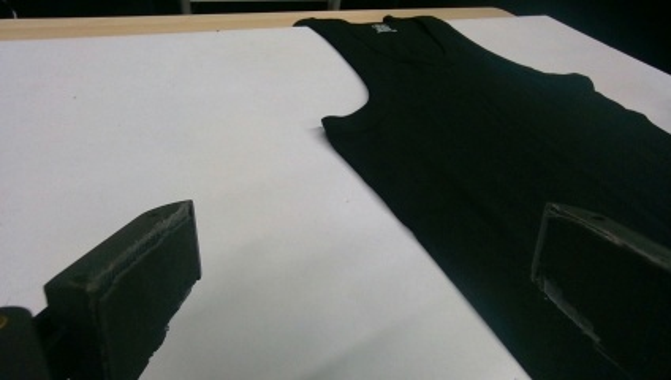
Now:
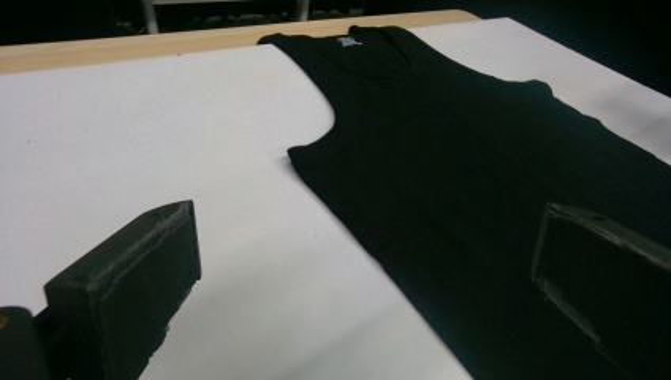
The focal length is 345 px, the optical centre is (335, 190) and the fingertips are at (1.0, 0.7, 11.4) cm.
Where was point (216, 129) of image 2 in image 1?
[251, 97]
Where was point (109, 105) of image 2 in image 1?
[148, 71]
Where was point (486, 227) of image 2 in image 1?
[523, 207]
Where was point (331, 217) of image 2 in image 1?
[363, 185]
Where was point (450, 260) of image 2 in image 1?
[485, 235]
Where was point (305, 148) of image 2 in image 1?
[339, 119]
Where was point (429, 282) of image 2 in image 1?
[464, 255]
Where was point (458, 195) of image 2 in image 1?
[493, 175]
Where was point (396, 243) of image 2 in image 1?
[429, 214]
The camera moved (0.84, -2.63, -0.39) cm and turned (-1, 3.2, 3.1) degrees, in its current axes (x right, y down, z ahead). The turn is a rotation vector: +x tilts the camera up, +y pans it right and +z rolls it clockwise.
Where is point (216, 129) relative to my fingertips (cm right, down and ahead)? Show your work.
Match in image 1: (251, 97)
Lens distortion: small
Corrected for the turn = (251, 97) rotated by (1, -3.2, -3.1) degrees = (225, 94)
Parallax in y = 94 - 129 = -35 px
Pixels from centre = 94 - 190 = -96 px
Depth = (focal length * move down - pixels from centre * move ahead) / parallax = (345 * (-2.63) - (-96) * (-0.39)) / (-35) = (-907.35 - 37.44) / (-35) = -944.79 / (-35) = 27.0 cm
Right of the camera = (x - centre x) * depth / focal length = (216 - 335) * 27.0 / 345 = -9.3 cm
Down from the camera = (y - centre y) * depth / focal length = (129 - 190) * 27.0 / 345 = -4.8 cm
Offset = (right, down, depth) - fingertips = (-9.3, -4.8, 27.0) - (1.0, 0.7, 11.4) = (-10.3, -5.5, 15.6) cm
Between the fingers? no
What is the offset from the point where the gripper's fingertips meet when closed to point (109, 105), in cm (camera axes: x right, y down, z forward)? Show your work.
Match in image 1: (148, 71)
Lens distortion: small
Corrected for the turn = (148, 71) rotated by (1, -3.2, -3.1) degrees = (114, 71)
Parallax in y = 71 - 105 = -34 px
Pixels from centre = 71 - 190 = -119 px
Depth = (focal length * move down - pixels from centre * move ahead) / parallax = (345 * (-2.63) - (-119) * (-0.39)) / (-34) = (-907.35 - 46.41) / (-34) = -953.76 / (-34) = 28.1 cm
Right of the camera ~ -18.6 cm
Down from the camera ~ -7.0 cm
Offset = (right, down, depth) - fingertips = (-18.6, -7.0, 28.1) - (1.0, 0.7, 11.4) = (-19.6, -7.7, 16.7) cm
Between the fingers? no
